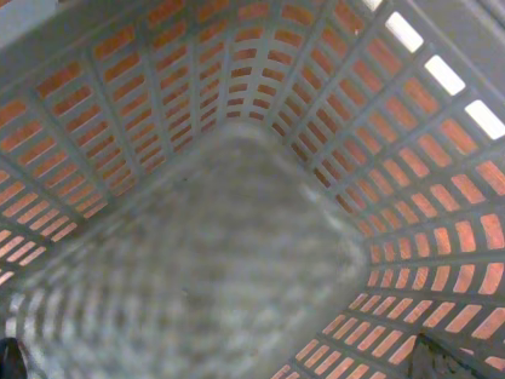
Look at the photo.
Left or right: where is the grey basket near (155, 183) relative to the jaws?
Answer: left
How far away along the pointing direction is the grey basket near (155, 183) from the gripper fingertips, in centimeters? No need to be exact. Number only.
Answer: 32
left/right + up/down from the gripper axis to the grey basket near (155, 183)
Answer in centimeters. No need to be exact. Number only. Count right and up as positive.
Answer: -7, -8
